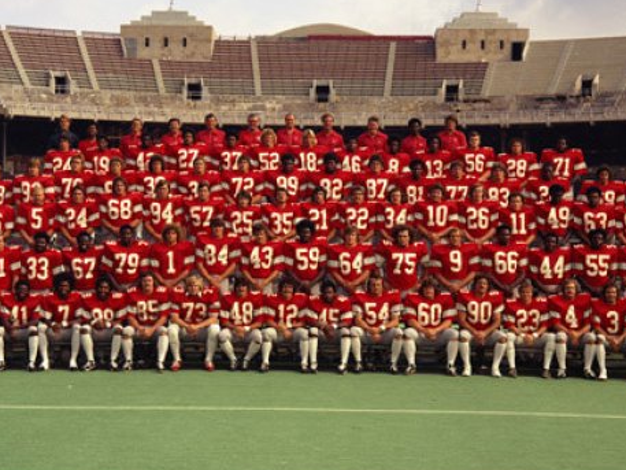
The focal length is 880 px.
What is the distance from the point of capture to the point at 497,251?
1110 centimetres

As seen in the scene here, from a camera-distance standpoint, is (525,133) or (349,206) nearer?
(349,206)

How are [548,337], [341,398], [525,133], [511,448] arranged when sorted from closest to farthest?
[511,448] < [341,398] < [548,337] < [525,133]

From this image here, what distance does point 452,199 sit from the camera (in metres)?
12.2

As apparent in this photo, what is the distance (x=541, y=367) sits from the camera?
1141 cm

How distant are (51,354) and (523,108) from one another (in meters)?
34.7

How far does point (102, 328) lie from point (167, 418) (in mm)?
3588

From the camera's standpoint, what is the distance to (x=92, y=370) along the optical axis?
1067cm

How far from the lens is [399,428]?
284 inches

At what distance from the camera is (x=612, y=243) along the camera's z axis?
1169 cm

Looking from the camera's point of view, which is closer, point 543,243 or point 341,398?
point 341,398

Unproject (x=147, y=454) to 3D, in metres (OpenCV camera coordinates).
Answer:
(-1.17, 1.55, 6.17)

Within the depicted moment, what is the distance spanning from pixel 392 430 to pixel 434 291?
4129 millimetres

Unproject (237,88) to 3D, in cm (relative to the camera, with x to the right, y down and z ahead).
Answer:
(-395, -765, 4651)

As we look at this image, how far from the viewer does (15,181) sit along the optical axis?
12.2 m

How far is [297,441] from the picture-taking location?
6660 millimetres

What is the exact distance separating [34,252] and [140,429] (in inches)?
186

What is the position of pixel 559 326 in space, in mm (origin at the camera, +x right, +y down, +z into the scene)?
(3010, 1123, 10784)

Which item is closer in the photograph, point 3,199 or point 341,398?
point 341,398

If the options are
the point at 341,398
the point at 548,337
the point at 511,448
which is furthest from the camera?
the point at 548,337

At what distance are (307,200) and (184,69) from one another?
36.7 meters

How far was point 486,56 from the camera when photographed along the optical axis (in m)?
48.3

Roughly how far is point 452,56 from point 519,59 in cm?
357
